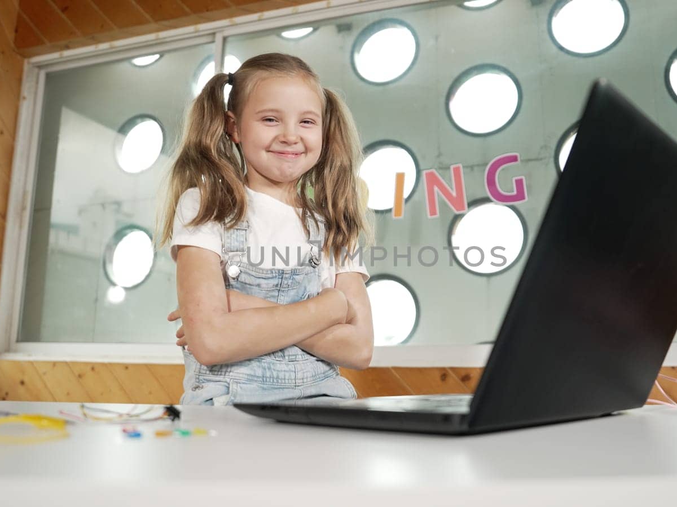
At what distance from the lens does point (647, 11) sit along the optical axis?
84.9 inches

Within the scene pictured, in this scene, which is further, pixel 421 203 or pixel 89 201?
pixel 89 201

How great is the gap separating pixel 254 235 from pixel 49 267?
7.87ft

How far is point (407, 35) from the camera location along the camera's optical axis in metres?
2.50

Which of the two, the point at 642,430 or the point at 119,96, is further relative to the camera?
the point at 119,96

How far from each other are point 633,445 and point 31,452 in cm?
28

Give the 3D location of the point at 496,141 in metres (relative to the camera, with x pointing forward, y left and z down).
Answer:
(2.28, -0.60, -0.43)

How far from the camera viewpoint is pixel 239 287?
1.02m

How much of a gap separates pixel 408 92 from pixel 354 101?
0.23 metres

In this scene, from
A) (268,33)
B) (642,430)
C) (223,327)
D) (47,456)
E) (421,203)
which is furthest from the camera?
(268,33)

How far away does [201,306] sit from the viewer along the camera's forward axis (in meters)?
0.84

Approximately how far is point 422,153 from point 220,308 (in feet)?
5.43

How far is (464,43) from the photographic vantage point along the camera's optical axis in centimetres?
239

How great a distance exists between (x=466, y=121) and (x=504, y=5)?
49 cm

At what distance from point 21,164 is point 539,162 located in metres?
2.58

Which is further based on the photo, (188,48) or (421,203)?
(188,48)

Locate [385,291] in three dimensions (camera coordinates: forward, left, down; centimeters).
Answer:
(232, -18, 15)

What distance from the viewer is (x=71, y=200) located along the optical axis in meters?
3.08

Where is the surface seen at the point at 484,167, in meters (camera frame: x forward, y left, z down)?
(2.27, -0.55, -0.33)

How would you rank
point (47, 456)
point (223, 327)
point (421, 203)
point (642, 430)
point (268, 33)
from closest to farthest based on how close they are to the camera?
point (47, 456)
point (642, 430)
point (223, 327)
point (421, 203)
point (268, 33)

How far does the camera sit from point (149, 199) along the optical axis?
2830 millimetres

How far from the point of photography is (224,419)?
47 centimetres

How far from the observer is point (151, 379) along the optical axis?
256 centimetres
